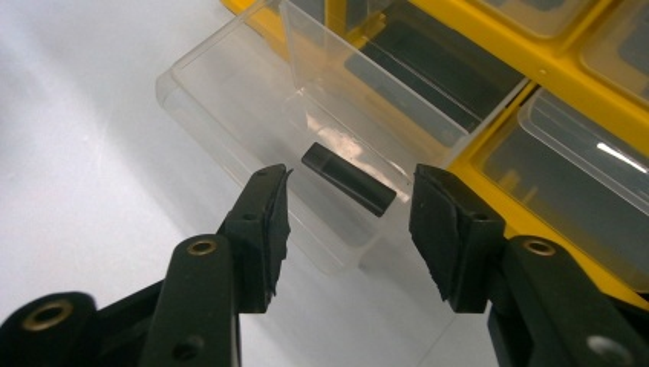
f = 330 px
Where in the image do you see any drawer, and how far from the camera (in centimeters)? Return JSON. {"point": [230, 98], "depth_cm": 26.1}
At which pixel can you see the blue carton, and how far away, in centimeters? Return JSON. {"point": null, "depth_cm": null}
Judging from the image, how far is pixel (107, 37) from pixel (118, 110)? Answer in centimeters. Return JSON. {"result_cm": 8.0}
Checking: how far is pixel (521, 144) from the small black block seen at (348, 179)? Answer in centimeters. Return JSON. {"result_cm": 9.5}
